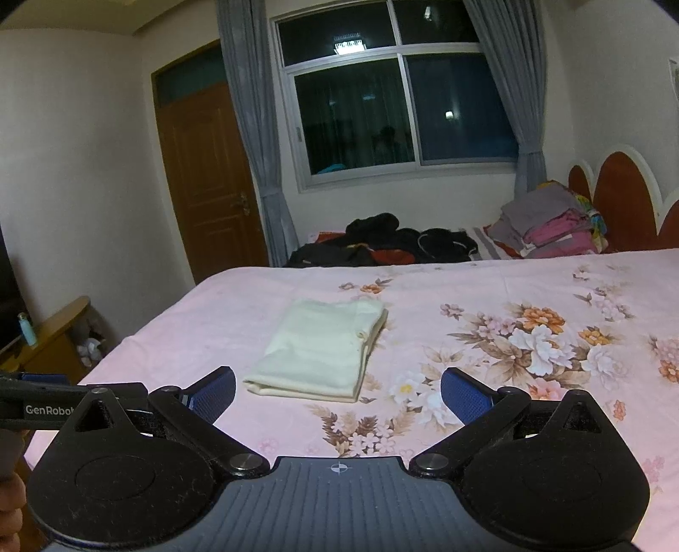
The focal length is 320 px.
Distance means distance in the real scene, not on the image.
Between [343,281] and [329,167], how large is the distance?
1.655m

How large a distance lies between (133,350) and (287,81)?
216.2 centimetres

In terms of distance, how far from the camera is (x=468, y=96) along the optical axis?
178.8cm

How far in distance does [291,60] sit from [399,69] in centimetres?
80.7

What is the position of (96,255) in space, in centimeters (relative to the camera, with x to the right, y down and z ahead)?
(-174.1, -26.2, 175.9)

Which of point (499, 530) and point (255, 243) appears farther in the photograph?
point (255, 243)

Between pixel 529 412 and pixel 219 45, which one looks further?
pixel 219 45

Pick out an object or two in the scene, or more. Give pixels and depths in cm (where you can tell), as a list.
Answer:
- low wooden cabinet [55, 336]
- brown wooden door [208, 178]: 228.6 cm
- black window [352, 119]
- dark sliding window [399, 119]

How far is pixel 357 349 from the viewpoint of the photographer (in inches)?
20.94

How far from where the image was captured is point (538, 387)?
38.7 cm

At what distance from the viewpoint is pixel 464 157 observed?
199.3 cm

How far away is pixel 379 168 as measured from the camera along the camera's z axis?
6.982ft

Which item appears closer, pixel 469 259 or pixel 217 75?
pixel 469 259

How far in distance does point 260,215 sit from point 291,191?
11.56 inches

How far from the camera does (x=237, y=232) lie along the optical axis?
2428mm

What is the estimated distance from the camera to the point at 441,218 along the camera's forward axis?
7.082 feet

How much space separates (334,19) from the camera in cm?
169.8

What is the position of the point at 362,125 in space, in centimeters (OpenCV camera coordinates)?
(15.6, -119.6, 205.3)
